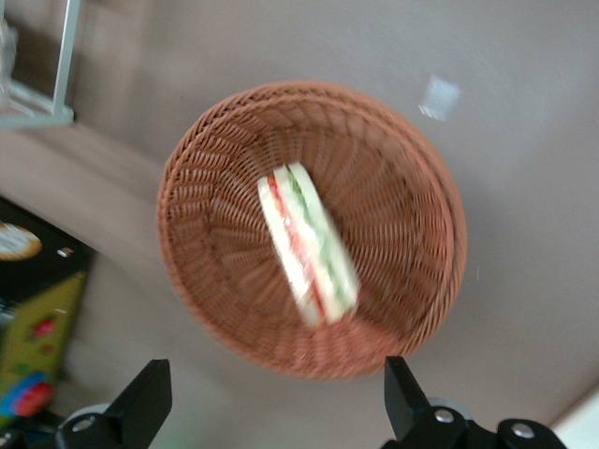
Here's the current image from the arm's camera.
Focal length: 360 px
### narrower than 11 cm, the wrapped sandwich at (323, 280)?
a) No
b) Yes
b

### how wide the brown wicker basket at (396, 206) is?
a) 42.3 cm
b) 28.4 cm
b

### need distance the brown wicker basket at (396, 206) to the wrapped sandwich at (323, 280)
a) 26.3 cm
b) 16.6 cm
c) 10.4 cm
c

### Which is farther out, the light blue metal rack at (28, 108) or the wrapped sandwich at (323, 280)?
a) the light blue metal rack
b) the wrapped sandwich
a

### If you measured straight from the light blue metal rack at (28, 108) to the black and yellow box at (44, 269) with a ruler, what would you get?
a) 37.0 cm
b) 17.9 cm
b

